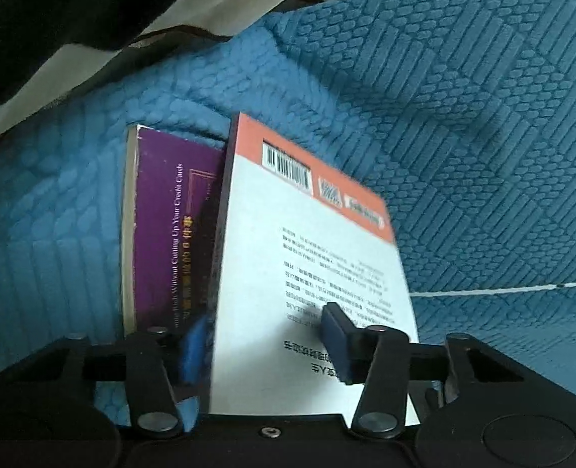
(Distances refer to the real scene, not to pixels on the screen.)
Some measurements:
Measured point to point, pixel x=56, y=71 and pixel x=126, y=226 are 0.105 m apart.
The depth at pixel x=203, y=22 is 0.211 m.
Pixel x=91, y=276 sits 0.173 m from the camera.
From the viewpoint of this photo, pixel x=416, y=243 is 0.447 m away.
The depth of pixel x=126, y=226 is 0.188 m.
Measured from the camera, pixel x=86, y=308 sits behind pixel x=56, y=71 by 0.074 m.
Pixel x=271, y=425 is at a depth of 0.065 m.
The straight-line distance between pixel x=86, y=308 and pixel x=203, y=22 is 0.186 m.
